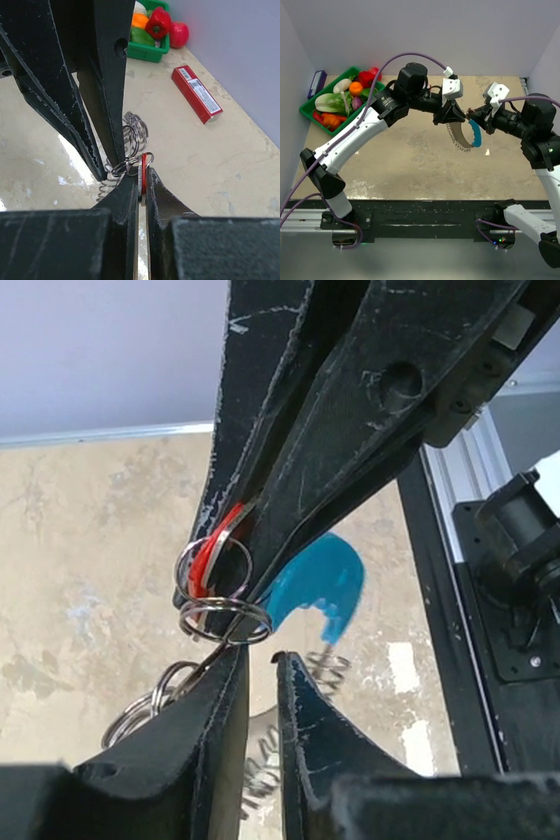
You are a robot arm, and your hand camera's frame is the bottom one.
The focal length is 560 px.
Please estimate how far the red key at x=215, y=547 lies ahead of the gripper tips along its pointing axis.
0.6 centimeters.
How far laterally do the gripper fingers have to travel to be aligned with the red key at x=215, y=547?
Left by 0.9 centimeters.
